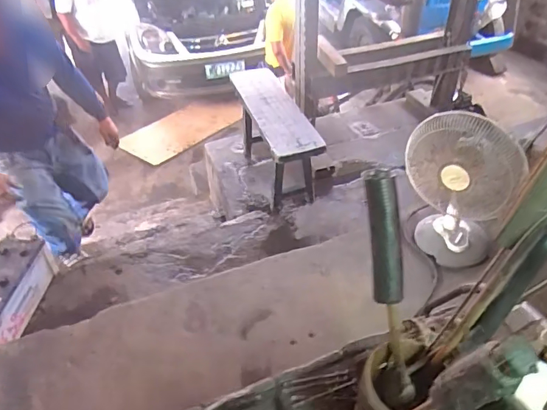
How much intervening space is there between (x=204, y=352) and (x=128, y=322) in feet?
0.92

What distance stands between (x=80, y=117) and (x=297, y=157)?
49.39 inches

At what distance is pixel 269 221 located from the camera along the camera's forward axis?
2349 mm

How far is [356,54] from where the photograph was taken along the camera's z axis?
2681 mm

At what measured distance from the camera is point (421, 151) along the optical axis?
1692 mm

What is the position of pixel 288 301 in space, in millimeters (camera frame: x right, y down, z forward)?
(56, 349, 1721)

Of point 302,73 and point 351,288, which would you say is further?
point 302,73

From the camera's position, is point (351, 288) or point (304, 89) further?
point (304, 89)

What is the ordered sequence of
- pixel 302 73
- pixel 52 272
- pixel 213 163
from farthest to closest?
pixel 213 163 → pixel 302 73 → pixel 52 272

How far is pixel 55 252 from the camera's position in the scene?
231.9 centimetres

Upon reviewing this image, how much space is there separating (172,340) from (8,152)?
3.135ft

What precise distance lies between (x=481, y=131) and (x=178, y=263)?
1.39 metres

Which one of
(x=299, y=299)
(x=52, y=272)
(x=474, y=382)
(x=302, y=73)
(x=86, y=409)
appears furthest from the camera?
(x=302, y=73)

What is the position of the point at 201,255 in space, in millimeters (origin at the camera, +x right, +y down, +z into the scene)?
(-330, 231, 2219)

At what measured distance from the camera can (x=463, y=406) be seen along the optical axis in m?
0.32

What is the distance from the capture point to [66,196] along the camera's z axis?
2079mm

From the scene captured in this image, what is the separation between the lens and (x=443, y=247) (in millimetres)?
1886

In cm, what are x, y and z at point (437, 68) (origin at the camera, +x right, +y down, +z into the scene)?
(95.4, -79.6, 265.4)

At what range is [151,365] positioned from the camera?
1555 mm

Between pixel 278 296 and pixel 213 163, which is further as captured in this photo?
pixel 213 163

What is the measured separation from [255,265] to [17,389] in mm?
857

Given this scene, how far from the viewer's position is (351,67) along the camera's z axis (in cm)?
252.2

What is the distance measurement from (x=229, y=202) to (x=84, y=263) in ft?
2.43
